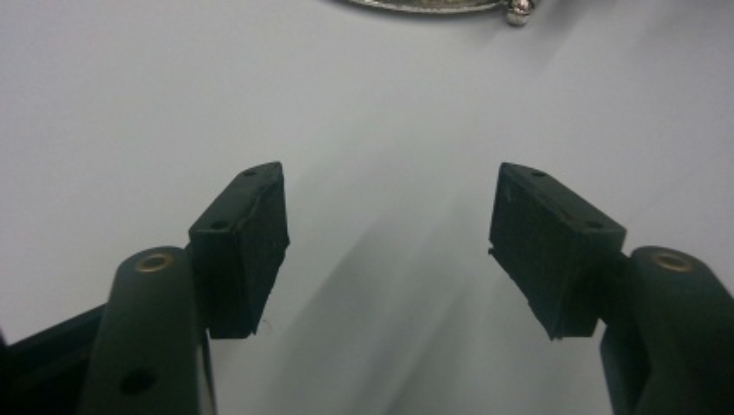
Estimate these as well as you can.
Between the surface at [388, 147] and the surface at [300, 329], what's the distance? Measure in cm. Answer in JSON.
Answer:
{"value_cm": 7.4}
In the actual world, the surface at [310, 256] is how far from the surface at [154, 158]? Measure in cm. Answer in JSON.
Answer:
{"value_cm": 8.0}
Tell me how far it is between the surface at [300, 279] and the surface at [513, 192]. Measure in cm. Answer in JSON.
Answer:
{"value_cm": 7.0}
Which of these is closer to the viewer: the surface at [513, 192] or the surface at [300, 279]? Answer in JSON.
Answer:
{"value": "surface at [513, 192]"}
